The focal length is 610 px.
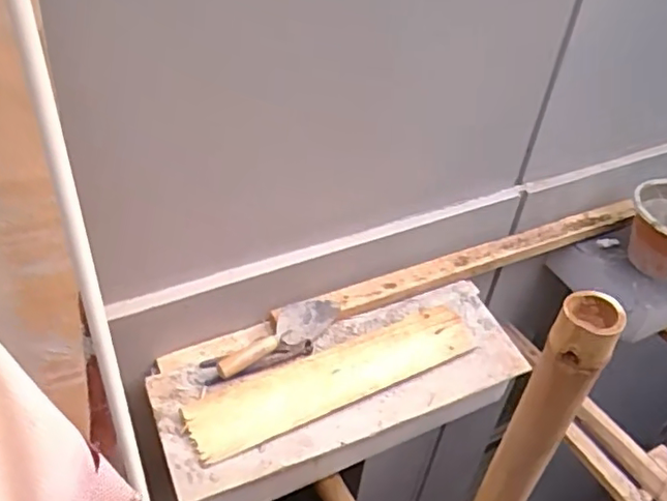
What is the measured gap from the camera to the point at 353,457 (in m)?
1.174

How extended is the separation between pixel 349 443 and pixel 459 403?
0.239m

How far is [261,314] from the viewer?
4.098 feet

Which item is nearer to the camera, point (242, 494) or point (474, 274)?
point (242, 494)

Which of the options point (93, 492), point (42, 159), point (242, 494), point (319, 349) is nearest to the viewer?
point (93, 492)

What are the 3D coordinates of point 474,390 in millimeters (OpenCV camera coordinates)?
(275, 273, 1214)

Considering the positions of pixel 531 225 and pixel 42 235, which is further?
pixel 531 225

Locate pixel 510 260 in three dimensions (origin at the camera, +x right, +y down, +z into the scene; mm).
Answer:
(411, 22, 1434)

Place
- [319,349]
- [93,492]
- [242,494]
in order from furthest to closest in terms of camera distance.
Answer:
[319,349], [242,494], [93,492]

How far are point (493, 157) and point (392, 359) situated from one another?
1.586 feet

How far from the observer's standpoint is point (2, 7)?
0.575 metres

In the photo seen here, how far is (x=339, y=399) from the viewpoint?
1154mm

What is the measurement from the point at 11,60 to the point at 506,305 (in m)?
1.500

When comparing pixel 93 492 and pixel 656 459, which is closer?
pixel 93 492

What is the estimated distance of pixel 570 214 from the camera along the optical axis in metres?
1.528

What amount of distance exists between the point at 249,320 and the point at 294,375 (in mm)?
163

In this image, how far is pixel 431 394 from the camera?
3.920 ft

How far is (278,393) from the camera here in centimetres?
112.8

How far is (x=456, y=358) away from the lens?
4.071 ft

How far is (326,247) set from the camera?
1253mm

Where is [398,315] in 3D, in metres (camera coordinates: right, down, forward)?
(0.139, 0.138, 1.319)

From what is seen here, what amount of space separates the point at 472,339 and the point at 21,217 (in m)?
0.887

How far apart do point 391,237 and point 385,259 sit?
0.054 meters
